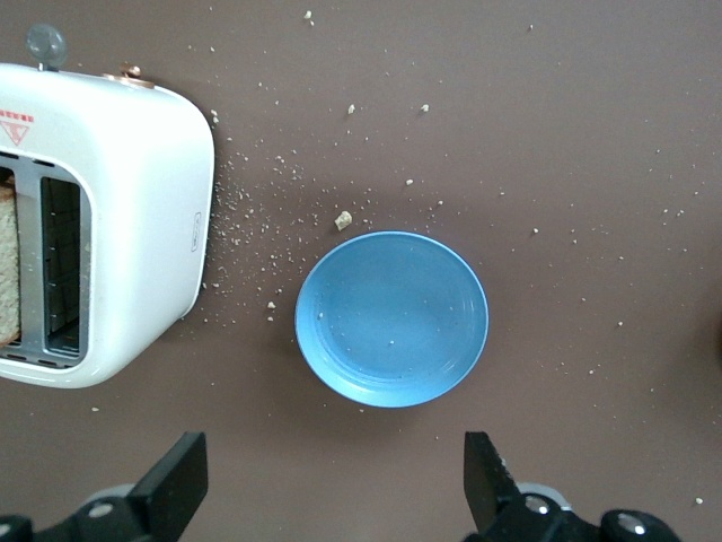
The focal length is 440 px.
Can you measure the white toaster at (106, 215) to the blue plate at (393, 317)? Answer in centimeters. 28.2 centimeters
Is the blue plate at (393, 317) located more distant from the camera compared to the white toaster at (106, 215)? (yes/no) yes
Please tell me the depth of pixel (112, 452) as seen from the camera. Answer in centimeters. 53.8 centimeters
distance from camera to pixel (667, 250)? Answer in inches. 17.3 inches
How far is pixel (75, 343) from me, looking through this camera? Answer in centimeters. 33.0 centimeters
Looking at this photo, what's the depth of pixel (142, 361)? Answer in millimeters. 495 millimeters
